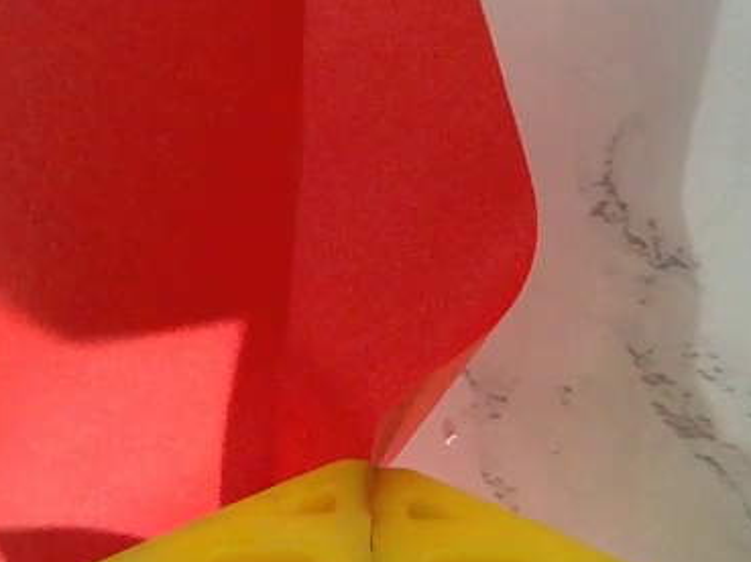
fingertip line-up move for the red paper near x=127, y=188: 0.03 m left, then 0.03 m up
